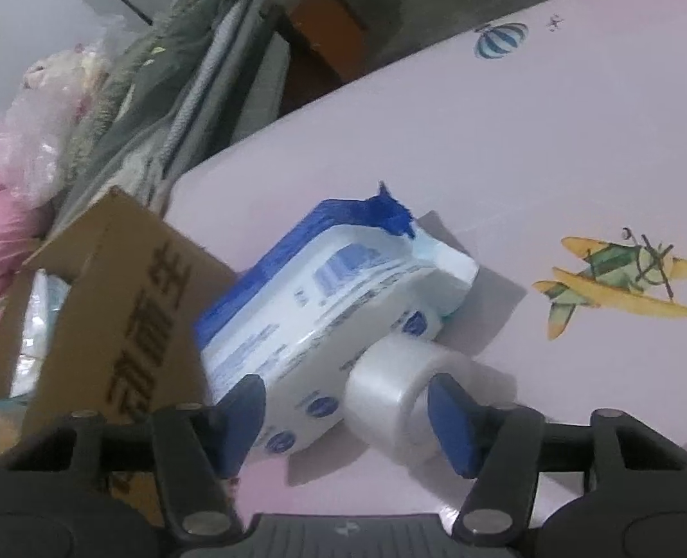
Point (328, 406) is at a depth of 19.4 centimeters.
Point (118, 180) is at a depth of 53.0 centimeters.
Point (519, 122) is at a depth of 23.9 centimeters.
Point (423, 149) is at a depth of 27.8 centimeters.
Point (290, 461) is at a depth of 22.3 centimeters.
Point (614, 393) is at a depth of 14.8 centimeters.
